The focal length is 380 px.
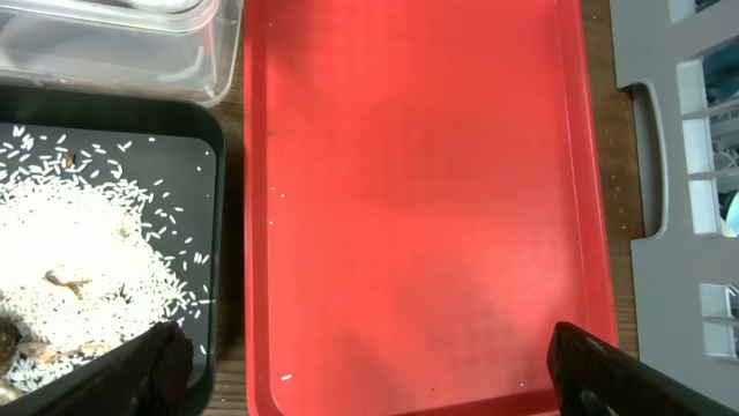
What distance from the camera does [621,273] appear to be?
0.346 metres

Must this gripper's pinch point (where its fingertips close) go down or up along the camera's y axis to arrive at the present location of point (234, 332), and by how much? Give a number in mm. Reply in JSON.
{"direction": "down", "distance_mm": 49}

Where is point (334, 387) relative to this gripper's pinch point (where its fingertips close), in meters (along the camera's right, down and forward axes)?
(-0.024, 0.091, 0.167)

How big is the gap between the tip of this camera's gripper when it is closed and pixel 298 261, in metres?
0.178

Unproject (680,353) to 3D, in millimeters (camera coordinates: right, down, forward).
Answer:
(262, 121, 313)

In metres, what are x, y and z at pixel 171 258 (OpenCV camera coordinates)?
(-0.130, 0.032, 0.244)

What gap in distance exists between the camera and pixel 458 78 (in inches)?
12.57

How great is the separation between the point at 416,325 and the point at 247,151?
17.5 cm

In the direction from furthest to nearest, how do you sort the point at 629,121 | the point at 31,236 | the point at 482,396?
the point at 629,121 → the point at 482,396 → the point at 31,236

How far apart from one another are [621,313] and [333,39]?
1.148 ft

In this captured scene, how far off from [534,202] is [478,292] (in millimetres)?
95

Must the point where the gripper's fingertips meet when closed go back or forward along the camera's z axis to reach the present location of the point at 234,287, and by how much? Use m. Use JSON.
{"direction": "forward", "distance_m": 0.159}

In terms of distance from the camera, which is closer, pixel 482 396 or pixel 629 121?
pixel 482 396

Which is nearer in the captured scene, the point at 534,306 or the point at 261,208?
the point at 261,208

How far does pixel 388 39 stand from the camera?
30.5cm

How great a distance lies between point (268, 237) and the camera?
0.262m

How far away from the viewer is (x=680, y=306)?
0.314m

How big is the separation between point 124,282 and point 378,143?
0.196m

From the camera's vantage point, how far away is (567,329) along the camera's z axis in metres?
0.087

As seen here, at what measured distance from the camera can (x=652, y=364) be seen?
1.092ft

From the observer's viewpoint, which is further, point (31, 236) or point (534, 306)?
point (534, 306)

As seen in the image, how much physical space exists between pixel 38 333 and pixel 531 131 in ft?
1.266

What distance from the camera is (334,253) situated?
0.274 m

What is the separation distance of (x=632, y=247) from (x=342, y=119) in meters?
0.297

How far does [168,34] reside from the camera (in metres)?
0.170

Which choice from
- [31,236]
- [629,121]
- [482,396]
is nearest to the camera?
[31,236]

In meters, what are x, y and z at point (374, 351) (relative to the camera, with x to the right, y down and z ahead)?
(0.003, 0.104, 0.273)
